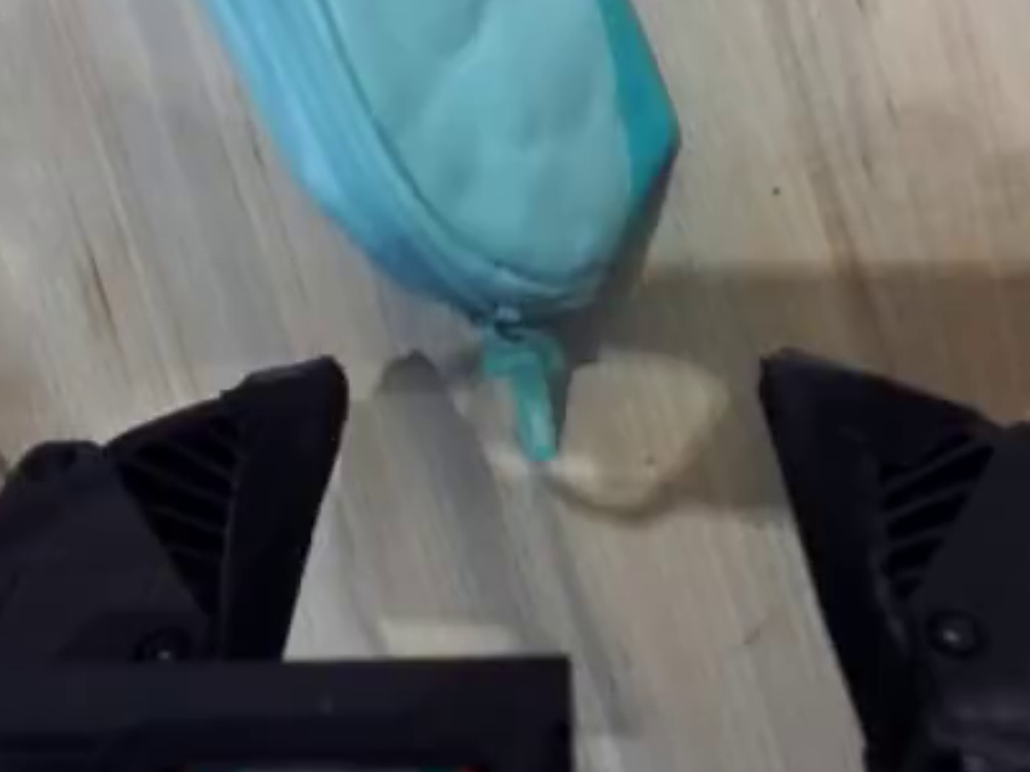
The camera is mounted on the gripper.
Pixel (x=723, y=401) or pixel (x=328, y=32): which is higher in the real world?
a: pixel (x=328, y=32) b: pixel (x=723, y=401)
a
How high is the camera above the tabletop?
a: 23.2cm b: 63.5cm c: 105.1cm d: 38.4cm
a
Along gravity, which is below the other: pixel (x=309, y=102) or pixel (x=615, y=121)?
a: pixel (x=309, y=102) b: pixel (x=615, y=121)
b
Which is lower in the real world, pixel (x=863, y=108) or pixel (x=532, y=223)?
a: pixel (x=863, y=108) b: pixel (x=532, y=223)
a
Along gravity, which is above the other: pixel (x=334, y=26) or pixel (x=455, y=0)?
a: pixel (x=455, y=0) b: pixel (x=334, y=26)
b
